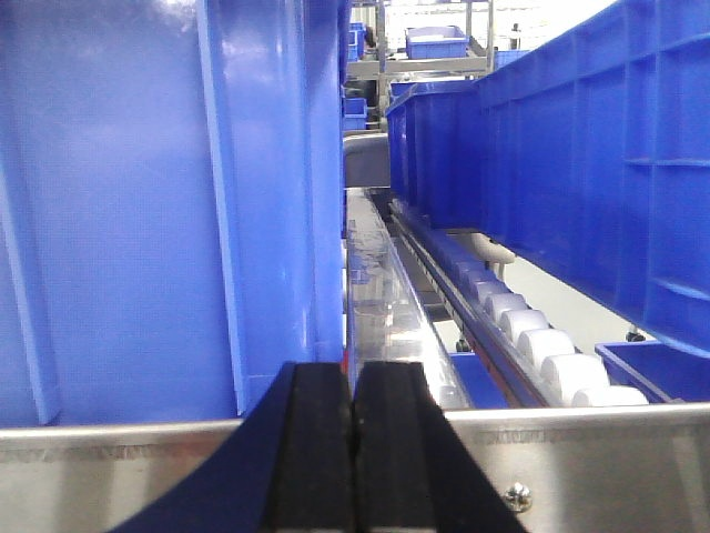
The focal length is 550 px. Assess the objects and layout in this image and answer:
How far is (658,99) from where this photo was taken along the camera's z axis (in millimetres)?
243

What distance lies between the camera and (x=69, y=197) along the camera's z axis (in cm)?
18.9

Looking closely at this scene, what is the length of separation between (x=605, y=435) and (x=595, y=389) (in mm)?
75

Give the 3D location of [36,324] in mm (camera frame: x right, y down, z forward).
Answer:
(-111, 30, 201)

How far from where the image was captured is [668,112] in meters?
0.240

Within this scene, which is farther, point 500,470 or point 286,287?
point 286,287

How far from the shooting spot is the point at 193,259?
0.650 feet

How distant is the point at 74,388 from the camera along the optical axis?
21.2 centimetres

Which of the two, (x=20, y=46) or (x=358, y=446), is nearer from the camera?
(x=358, y=446)

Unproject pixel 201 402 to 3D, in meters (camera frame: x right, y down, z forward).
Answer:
(-0.055, 0.063, 0.216)

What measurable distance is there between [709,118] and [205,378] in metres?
0.225

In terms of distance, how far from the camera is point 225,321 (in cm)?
20.5

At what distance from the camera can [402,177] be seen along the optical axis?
81.1 centimetres

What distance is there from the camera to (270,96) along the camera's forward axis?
18.6 cm

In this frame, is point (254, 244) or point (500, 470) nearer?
point (500, 470)

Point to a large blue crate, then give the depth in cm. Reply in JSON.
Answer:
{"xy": [145, 200], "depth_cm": 19.1}

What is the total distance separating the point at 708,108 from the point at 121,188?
0.744ft

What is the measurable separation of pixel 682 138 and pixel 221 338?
0.208m
